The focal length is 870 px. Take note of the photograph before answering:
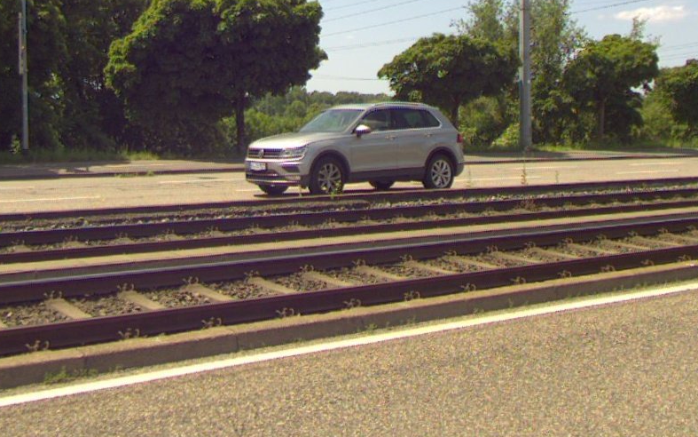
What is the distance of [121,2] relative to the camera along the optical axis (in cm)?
4427

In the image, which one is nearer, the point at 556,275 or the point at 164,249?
the point at 556,275

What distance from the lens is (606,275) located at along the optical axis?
7.88 metres

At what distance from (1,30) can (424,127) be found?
14.2 metres

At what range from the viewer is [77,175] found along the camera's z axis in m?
20.2

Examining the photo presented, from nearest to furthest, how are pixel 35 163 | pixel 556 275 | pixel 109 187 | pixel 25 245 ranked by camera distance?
1. pixel 556 275
2. pixel 25 245
3. pixel 109 187
4. pixel 35 163

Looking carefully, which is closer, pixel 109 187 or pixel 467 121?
pixel 109 187

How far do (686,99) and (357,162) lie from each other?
118 feet

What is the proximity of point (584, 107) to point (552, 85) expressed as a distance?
241 inches

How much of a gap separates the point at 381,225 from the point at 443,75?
23370 millimetres

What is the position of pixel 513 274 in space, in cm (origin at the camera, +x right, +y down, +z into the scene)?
(151, 48, 865)

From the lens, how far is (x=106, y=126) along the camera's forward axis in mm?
46676

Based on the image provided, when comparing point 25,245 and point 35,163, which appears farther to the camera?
point 35,163

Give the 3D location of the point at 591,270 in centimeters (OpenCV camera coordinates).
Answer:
(200, 39, 784)

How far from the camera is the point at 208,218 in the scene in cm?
1176

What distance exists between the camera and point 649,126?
51.2 metres

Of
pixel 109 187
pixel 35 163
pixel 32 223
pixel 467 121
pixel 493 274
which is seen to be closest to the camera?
pixel 493 274

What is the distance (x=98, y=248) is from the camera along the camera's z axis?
9.17m

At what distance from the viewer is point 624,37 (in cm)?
4191

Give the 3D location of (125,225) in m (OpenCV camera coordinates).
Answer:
(-2.84, 0.10, 10.92)

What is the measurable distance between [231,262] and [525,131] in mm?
31106

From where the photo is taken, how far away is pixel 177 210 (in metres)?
12.3

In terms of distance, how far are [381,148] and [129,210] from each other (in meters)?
5.78
